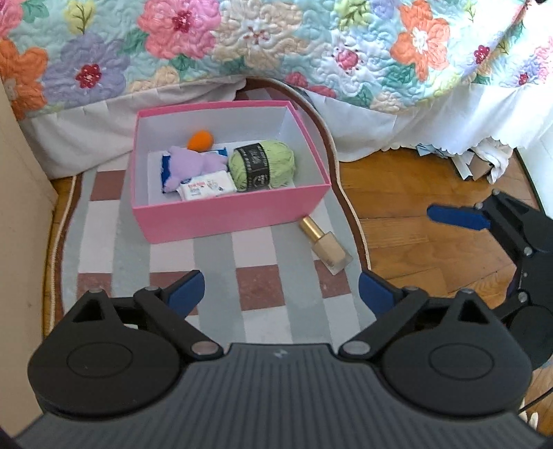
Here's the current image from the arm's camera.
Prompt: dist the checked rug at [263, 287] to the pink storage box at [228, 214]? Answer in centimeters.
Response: It's about 12.0 centimeters.

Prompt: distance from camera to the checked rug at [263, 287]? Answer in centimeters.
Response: Close to 37.8 centimeters.

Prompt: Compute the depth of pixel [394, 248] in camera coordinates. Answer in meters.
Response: 0.486 meters from the camera.

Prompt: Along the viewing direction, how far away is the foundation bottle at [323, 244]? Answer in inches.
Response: Roughly 16.1 inches from the viewpoint.

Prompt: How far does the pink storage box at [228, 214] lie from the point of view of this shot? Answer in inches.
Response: Close to 14.1 inches.

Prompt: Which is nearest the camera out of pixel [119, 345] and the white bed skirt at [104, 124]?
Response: Closer: pixel [119, 345]

